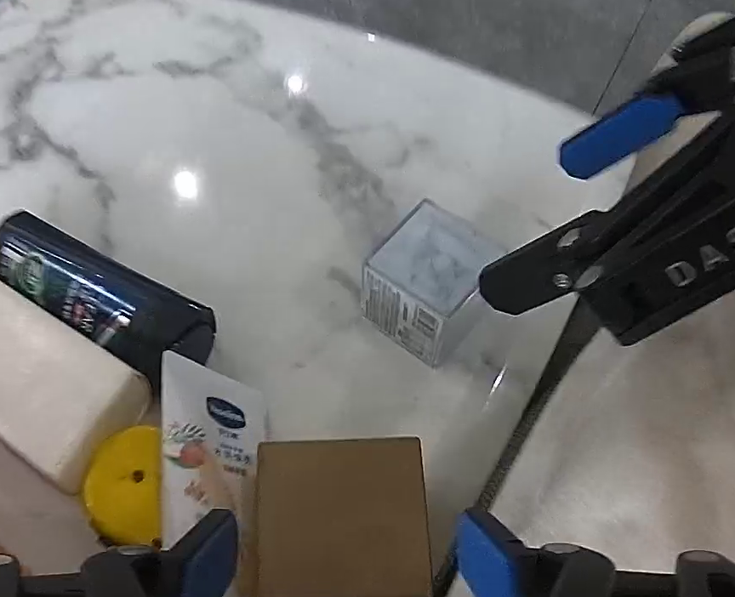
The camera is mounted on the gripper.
> Need depth of pixel (278, 94) from the camera. Measure in centimetres.
40.1cm
> What is the true 3D distance from pixel (368, 184) to pixel (507, 463) (centimetres)?
17.3cm
> Calculate the distance from pixel (9, 270) to pixel (147, 238). Measure in centimetres.
7.8cm
> farther from camera: pixel (147, 238) or pixel (56, 133)?
pixel (56, 133)
> From the camera's point of view, is pixel (368, 184) more than 19cm away?
yes
> Tell me how far into the scene pixel (574, 94) sits, measured from the camera. Measure in centimetres.
107.2cm
> Compute the depth of pixel (9, 270) in camera coordinates. Measure in centimetres.
28.4cm
